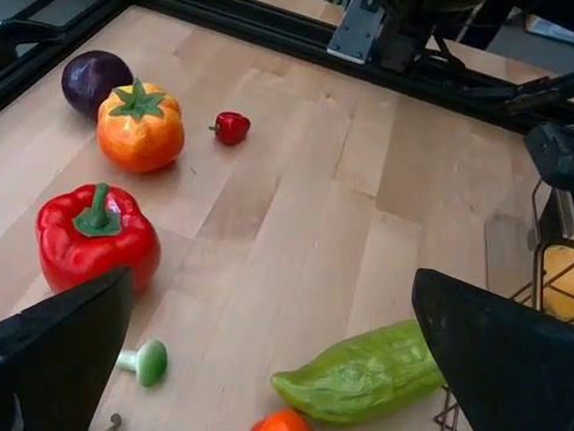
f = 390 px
Input: Looking through the gripper camera, what's the vertical distance between the gripper's aim line and the green cucumber at pixel (361, 377)?
A) 12cm down B) 12cm up
Output: A)
Input: How far does the TCP still need to travel forward to reach the level of the red pepper at pixel (98, 234)?
A) 12cm B) 23cm C) 6cm D) 45cm
Output: A)
Input: The red pepper at pixel (98, 234) sideways from the fingers: how far?
A) 10cm left B) 10cm right
Output: A)
Input: From the camera, how far is the green cucumber at pixel (361, 377)?
A) 23cm B) 11cm
Output: A)
Input: Left or right: which way must the jaws travel to line up with the green cucumber at pixel (361, 377)?
A) left B) right
Output: B)
